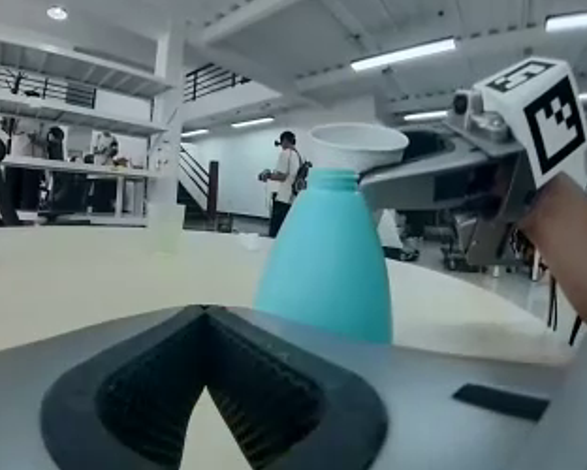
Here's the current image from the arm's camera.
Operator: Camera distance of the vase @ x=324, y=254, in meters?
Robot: 0.138 meters
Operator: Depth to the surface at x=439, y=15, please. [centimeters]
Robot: 262.2 centimeters
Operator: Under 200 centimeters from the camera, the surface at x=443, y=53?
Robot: nope
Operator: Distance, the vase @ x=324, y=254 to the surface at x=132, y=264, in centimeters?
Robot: 41.0 centimeters
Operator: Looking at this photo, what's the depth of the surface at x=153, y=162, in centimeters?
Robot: 243.4 centimeters
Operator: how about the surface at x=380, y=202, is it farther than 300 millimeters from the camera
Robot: nope
